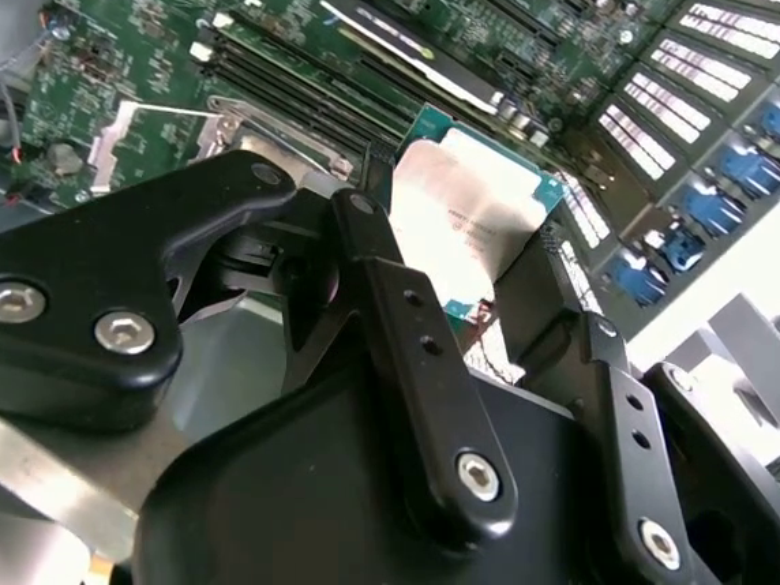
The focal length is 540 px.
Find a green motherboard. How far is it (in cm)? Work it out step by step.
Pixel: (492, 29)
Edge pixels: (40, 68), (626, 68)
Size in the image = 626 - 40 = 586 px
Real size ≈ 33.1 cm
Depth = focal length · real size / size in the image = 540 · 33.1 / 586 = 30.5 cm
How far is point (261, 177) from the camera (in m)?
0.107
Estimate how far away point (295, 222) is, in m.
0.108
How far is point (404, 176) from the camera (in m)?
0.140
